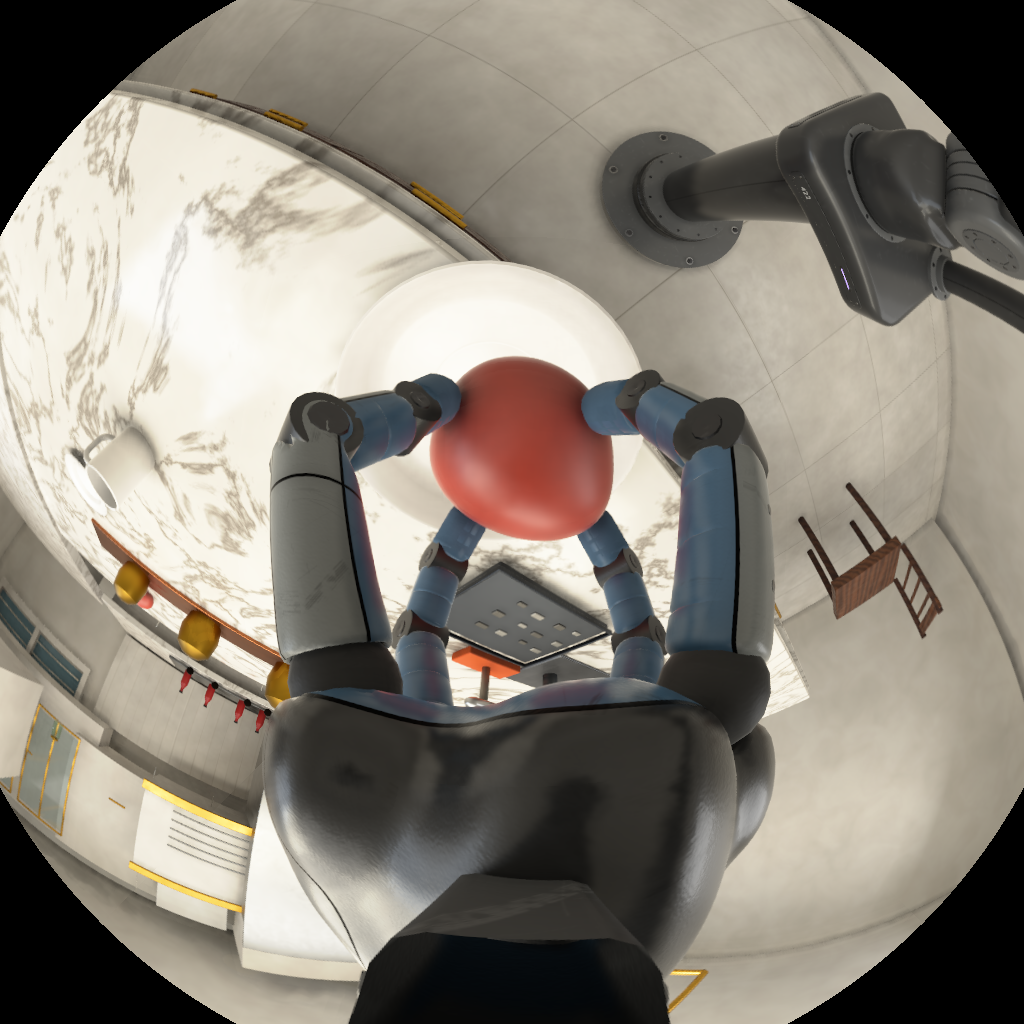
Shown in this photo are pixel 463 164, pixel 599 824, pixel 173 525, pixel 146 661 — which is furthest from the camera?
pixel 146 661

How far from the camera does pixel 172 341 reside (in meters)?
0.214

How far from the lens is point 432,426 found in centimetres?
9.5

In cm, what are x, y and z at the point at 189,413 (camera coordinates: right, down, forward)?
(-37.8, -11.6, 27.6)

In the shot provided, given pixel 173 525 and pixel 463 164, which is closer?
pixel 173 525

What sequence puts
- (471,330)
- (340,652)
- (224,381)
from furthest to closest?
(224,381), (471,330), (340,652)

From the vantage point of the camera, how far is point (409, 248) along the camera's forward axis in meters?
0.191

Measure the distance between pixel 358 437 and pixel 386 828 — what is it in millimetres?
68

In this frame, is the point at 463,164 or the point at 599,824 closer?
the point at 599,824

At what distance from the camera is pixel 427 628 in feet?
0.415

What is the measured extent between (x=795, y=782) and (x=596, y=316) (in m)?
3.299

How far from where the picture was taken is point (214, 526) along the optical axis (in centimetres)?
40.9

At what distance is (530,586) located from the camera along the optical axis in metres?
0.413

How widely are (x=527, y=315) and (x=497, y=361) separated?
0.126 metres

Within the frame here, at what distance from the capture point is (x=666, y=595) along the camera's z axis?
0.450 m

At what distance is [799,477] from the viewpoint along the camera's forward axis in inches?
54.03

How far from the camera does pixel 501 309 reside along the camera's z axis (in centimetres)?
20.9

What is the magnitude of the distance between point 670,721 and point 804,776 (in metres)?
3.291

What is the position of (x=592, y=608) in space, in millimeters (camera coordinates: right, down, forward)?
(114, 137, 475)

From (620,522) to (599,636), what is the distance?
0.757 feet

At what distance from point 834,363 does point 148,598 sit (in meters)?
2.727

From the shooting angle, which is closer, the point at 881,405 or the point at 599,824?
the point at 599,824

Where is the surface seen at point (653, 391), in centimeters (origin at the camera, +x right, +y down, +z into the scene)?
(3.8, -3.2, 8.4)
